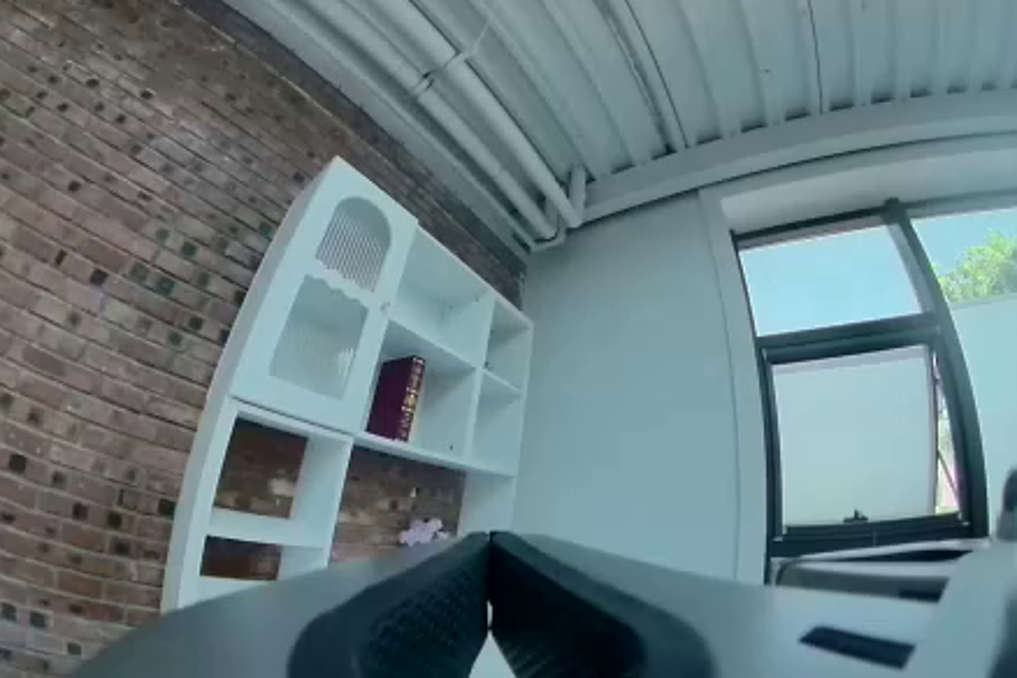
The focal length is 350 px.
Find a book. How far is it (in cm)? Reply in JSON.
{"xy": [400, 379], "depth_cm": 104.6}
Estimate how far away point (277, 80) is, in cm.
96.8
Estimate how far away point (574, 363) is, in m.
1.643
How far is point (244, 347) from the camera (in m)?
0.602
